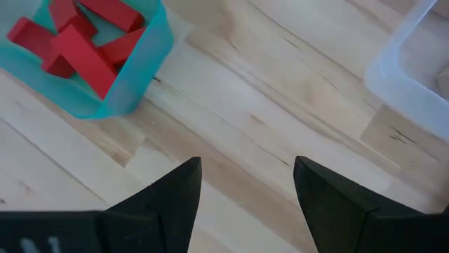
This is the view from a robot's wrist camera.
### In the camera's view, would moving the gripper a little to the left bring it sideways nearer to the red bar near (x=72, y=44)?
yes

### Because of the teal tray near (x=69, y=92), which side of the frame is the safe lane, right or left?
right

